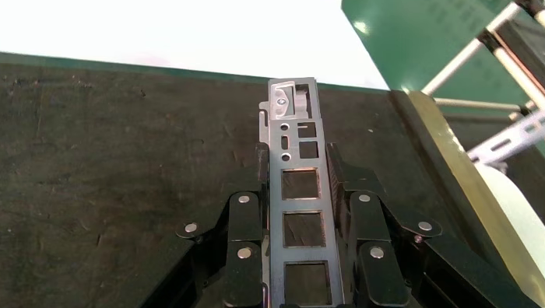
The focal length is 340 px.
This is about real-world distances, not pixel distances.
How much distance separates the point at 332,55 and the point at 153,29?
305 millimetres

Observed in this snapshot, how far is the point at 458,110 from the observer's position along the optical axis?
1.28 metres

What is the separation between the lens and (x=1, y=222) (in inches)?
6.94

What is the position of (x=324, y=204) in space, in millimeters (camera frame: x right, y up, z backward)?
(22, -22, -144)

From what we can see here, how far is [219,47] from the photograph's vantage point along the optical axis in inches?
18.86

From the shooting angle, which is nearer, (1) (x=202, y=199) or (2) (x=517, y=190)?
(1) (x=202, y=199)

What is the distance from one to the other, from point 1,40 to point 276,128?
31.1cm

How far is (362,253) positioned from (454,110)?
1376mm

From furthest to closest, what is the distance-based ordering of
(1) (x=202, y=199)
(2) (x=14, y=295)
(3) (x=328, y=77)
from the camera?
(3) (x=328, y=77)
(1) (x=202, y=199)
(2) (x=14, y=295)

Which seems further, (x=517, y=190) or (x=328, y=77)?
(x=328, y=77)

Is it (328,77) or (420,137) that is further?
(328,77)

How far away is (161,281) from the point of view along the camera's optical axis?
3.49 inches

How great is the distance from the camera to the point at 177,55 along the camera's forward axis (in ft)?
1.41

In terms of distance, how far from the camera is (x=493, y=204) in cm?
31.7

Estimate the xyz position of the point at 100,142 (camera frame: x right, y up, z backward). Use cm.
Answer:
(-11.2, 0.7, -22.1)

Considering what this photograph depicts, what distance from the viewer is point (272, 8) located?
59.7 cm

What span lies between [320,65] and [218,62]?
0.613 ft

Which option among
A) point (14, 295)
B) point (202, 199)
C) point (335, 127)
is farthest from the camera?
point (335, 127)

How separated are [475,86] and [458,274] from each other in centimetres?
183.5

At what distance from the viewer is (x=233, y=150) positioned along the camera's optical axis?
25.9cm

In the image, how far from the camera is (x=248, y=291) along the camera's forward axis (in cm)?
8.5

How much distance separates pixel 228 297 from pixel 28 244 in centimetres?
14.8

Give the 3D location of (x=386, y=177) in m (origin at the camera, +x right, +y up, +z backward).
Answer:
(0.101, -0.021, -0.298)
